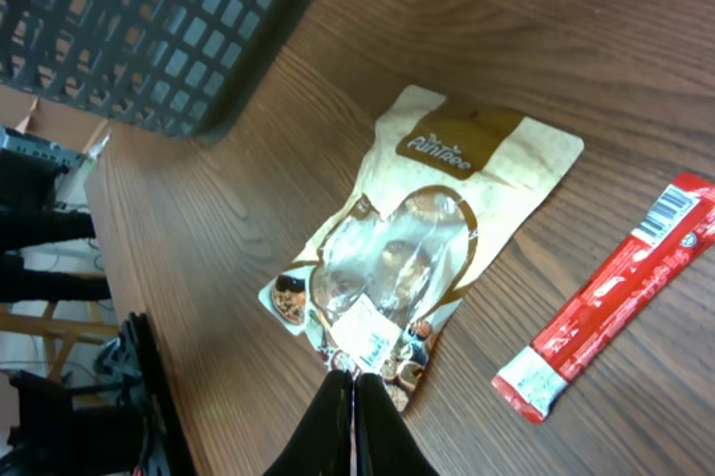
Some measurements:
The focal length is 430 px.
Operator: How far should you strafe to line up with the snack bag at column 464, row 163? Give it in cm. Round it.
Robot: 7 cm right
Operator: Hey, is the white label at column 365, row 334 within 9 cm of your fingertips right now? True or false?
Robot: False
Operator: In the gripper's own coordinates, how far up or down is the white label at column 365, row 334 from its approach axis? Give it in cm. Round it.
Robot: 11 cm down
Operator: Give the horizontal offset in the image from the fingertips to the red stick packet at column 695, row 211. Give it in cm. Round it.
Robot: 17 cm right
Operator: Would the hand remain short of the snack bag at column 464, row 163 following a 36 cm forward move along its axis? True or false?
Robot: False
